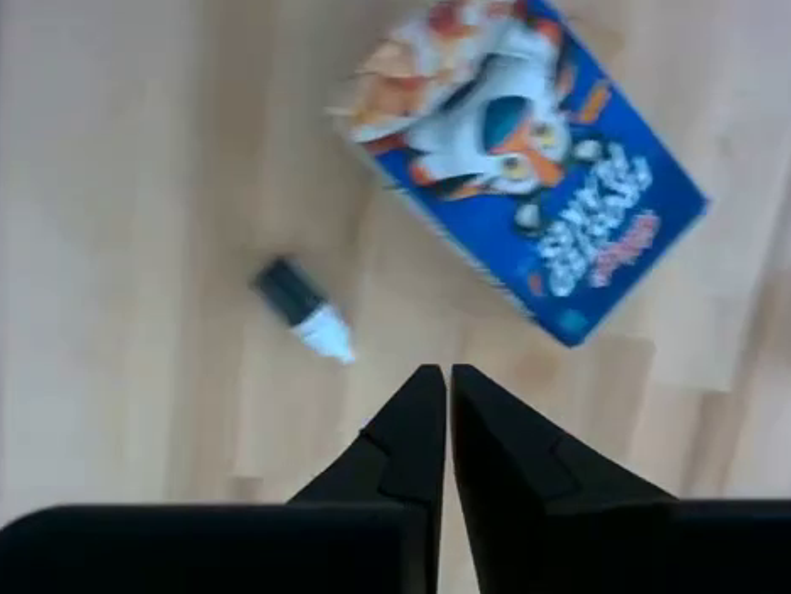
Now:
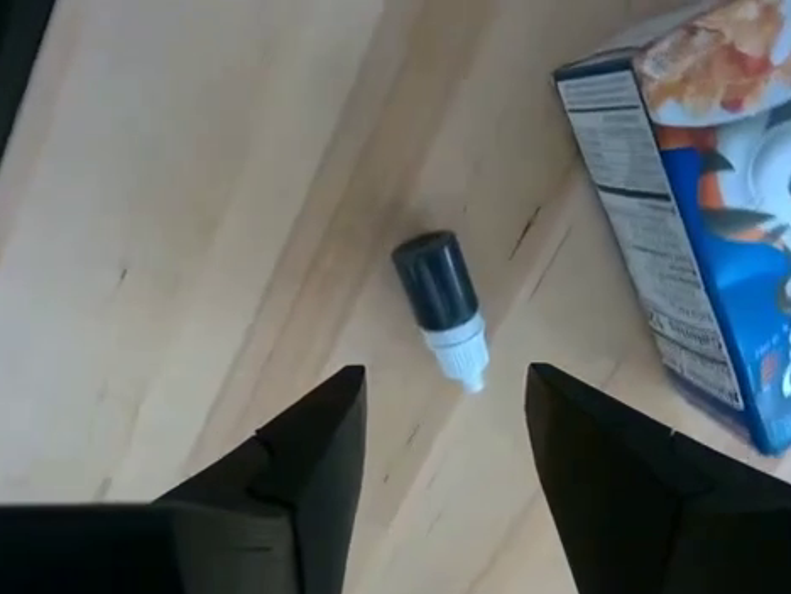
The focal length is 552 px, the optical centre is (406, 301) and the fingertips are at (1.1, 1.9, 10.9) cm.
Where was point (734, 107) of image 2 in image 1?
[409, 113]
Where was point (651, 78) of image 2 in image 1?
[340, 116]
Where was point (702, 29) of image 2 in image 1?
[362, 74]
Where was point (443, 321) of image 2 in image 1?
[297, 317]
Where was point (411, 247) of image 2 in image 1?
[264, 273]
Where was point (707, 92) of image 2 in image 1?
[385, 111]
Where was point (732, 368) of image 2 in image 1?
[509, 288]
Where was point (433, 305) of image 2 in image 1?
[289, 308]
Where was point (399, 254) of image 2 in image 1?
[259, 280]
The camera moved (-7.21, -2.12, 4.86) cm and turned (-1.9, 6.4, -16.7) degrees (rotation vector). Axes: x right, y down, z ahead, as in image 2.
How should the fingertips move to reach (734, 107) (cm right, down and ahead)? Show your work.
Match in image 1: (409, 113)
Lens distortion: small
With the camera's turn undone = (409, 113) rotated by (1.9, -6.4, 16.7) degrees = (405, 93)
Parallax in x = 405 - 734 = -329 px
Pixels from centre = 405 - 406 = -1 px
Depth = (focal length * move right - pixels from centre * move ahead) / parallax = (552 * (-7.21) - (-1) * 4.86) / (-329) = (-3979.92 - (-4.86)) / (-329) = -3975.06 / (-329) = 12.1 cm
Right of the camera = (x - centre x) * depth / focal length = (734 - 406) * 12.1 / 552 = 7.2 cm
Down from the camera = (y - centre y) * depth / focal length = (107 - 301) * 12.1 / 552 = -4.3 cm
From the fingertips = (right, down, depth) - fingertips = (7.2, -4.3, 12.1) - (1.1, 1.9, 10.9) = (6.1, -6.2, 1.2) cm
Between the fingers? no
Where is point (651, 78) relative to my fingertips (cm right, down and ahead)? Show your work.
Match in image 1: (340, 116)
Lens distortion: small
With the camera's turn undone = (340, 116) rotated by (1.9, -6.4, 16.7) degrees = (337, 72)
Parallax in x = 337 - 651 = -314 px
Pixels from centre = 337 - 406 = -69 px
Depth = (focal length * move right - pixels from centre * move ahead) / parallax = (552 * (-7.21) - (-69) * 4.86) / (-314) = (-3979.92 - (-335.34)) / (-314) = -3644.58 / (-314) = 11.6 cm
Right of the camera = (x - centre x) * depth / focal length = (651 - 406) * 11.6 / 552 = 5.1 cm
Down from the camera = (y - centre y) * depth / focal length = (78 - 301) * 11.6 / 552 = -4.7 cm
From the fingertips = (right, down, depth) - fingertips = (5.1, -4.7, 11.6) - (1.1, 1.9, 10.9) = (4.0, -6.6, 0.7) cm
Between the fingers? no
